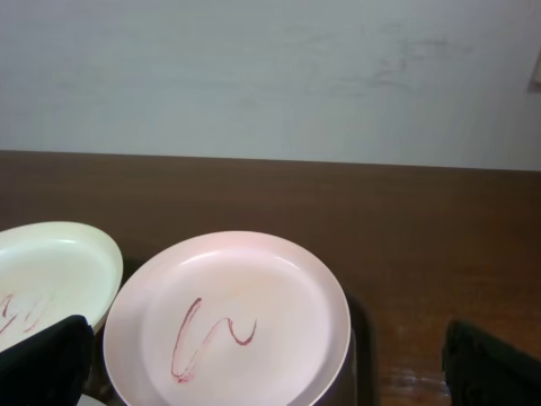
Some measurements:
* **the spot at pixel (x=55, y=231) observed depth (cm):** 37.2
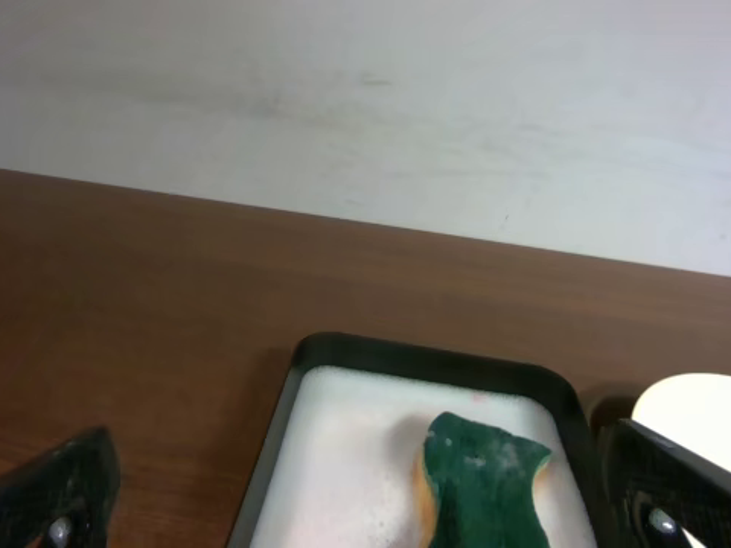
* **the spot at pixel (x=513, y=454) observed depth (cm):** 27.3
